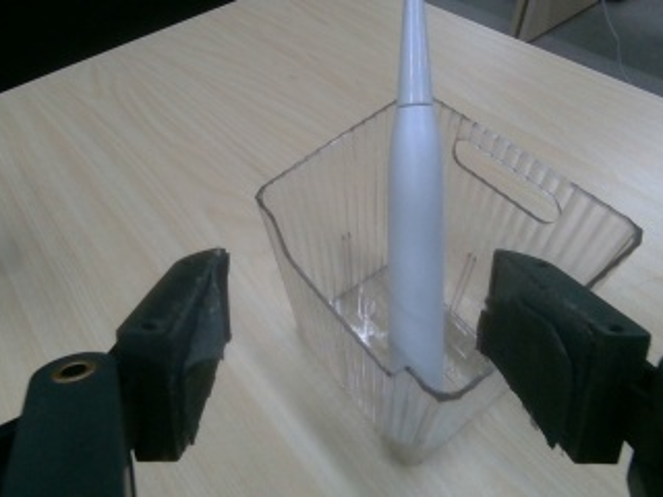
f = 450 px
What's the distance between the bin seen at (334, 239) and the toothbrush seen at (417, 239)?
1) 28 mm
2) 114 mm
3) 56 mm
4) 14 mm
3
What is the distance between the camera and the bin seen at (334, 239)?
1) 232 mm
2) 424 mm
1
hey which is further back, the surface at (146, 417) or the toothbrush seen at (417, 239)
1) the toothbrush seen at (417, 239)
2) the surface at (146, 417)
1
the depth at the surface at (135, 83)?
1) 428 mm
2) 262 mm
1
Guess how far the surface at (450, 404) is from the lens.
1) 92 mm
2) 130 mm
2
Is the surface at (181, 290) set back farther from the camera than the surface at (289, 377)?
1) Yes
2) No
2
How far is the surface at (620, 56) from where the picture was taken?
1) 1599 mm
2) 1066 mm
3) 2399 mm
1
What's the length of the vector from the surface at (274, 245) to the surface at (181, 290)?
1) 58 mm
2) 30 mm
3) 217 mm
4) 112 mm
4
